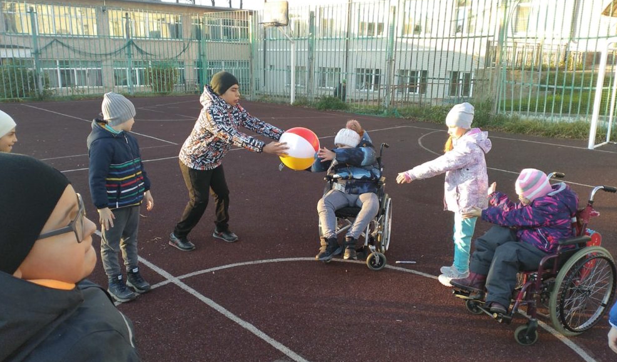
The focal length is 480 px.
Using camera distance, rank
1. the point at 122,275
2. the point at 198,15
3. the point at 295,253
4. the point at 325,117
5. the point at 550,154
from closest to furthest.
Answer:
the point at 122,275
the point at 295,253
the point at 550,154
the point at 325,117
the point at 198,15

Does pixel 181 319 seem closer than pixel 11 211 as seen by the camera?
No

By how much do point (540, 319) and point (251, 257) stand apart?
2.91m

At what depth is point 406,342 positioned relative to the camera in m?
3.76

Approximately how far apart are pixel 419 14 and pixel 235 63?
11.3m

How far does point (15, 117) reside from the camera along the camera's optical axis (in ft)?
55.8

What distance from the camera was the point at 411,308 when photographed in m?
4.30

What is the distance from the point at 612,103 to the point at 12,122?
13.2 m

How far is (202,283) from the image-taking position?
4.70 meters

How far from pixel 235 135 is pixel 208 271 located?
1439mm

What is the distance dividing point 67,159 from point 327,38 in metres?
14.8

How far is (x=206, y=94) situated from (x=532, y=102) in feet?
48.0

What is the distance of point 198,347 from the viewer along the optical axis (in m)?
3.64

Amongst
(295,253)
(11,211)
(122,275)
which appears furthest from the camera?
(295,253)

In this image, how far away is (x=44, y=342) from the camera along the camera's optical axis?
4.04 ft

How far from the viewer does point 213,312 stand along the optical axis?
4151 millimetres

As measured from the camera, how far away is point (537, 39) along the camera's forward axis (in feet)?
51.1

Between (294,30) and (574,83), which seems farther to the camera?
(294,30)

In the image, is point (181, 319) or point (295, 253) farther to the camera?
point (295, 253)

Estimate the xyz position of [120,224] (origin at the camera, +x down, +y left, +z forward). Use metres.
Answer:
(0.39, 1.66, 4.23)

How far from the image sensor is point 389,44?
19302 millimetres

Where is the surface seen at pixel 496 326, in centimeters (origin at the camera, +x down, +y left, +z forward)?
(121, -157, 401)

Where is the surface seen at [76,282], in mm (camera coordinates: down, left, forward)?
(299, 684, 1404)
